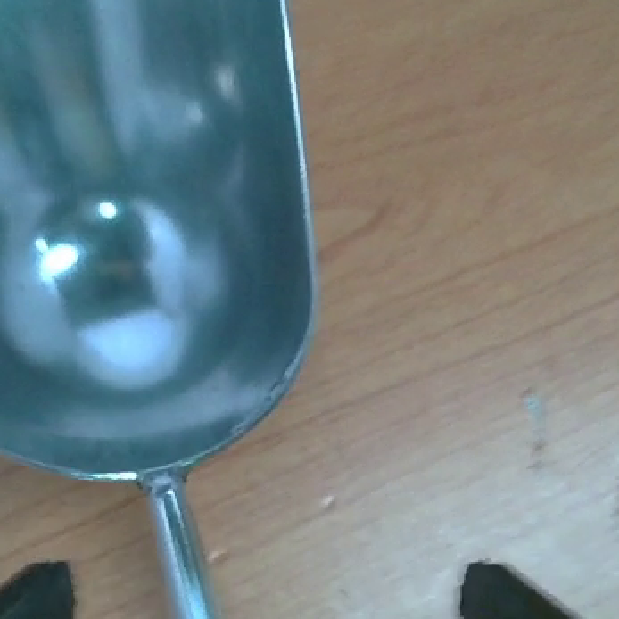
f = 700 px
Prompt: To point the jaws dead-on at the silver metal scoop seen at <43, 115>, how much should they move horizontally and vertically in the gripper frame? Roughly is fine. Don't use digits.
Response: Left by four centimetres / up by six centimetres.

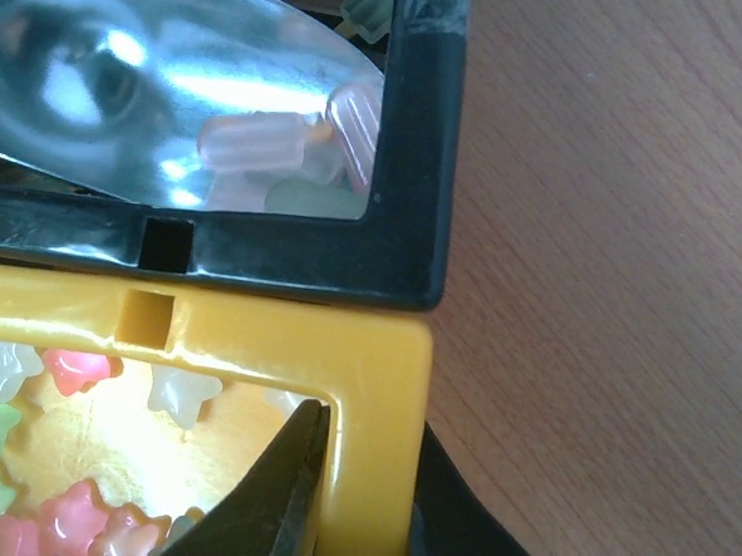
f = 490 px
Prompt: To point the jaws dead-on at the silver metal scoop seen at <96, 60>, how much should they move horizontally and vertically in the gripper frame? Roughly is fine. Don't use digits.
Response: Left by seven centimetres / up by six centimetres.

